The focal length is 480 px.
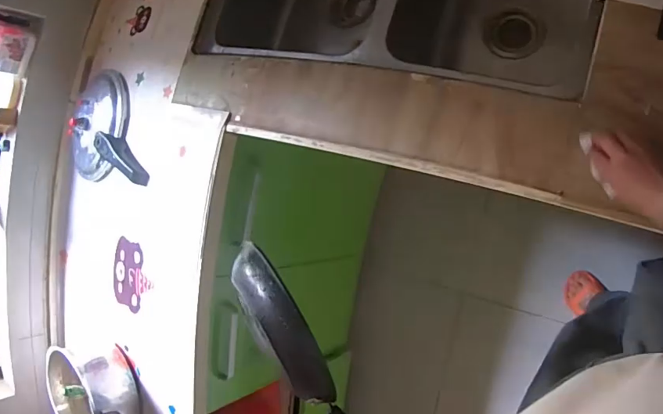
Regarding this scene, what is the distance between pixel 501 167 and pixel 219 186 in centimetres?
48.9

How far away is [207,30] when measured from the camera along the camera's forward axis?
34.65 inches

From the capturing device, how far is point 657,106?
452 millimetres

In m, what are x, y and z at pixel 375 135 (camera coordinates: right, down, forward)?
(0.059, -0.098, 0.664)

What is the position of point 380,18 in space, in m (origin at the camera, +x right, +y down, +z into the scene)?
(0.059, -0.291, 0.710)

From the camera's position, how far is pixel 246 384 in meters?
1.020

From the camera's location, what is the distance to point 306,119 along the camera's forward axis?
0.723 meters

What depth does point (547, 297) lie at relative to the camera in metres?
1.209

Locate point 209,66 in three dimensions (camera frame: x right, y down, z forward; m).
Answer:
(-0.240, -0.255, 0.852)

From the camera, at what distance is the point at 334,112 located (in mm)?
700

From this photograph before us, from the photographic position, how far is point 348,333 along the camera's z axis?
1.474 m

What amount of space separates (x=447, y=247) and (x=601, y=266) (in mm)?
438

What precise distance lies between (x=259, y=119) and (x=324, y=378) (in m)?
0.434

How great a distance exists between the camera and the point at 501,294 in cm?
127.5

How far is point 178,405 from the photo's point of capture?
2.899 ft
